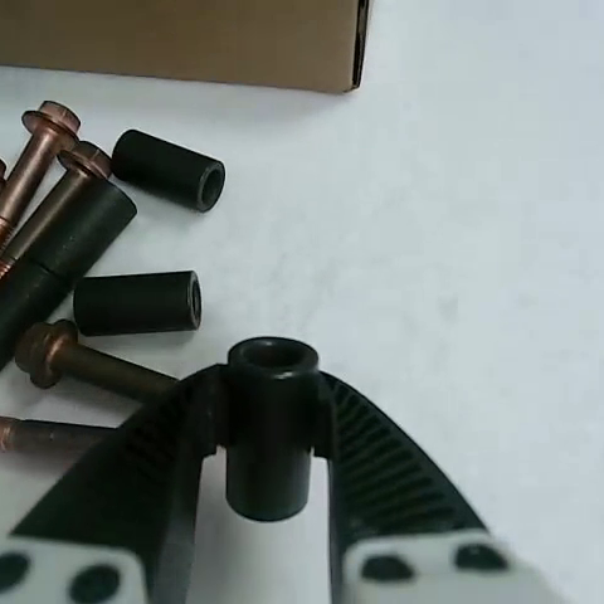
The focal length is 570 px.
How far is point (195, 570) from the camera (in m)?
0.148
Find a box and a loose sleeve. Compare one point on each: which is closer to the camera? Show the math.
Box: pixel (165, 44), depth: about 20.4 cm
Loose sleeve: pixel (136, 303), depth: about 16.7 cm
Comparison: 16.7 < 20.4
Closer: loose sleeve
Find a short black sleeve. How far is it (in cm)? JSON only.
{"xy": [271, 422], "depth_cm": 11.8}
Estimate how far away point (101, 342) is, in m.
0.177
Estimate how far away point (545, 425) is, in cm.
16.1
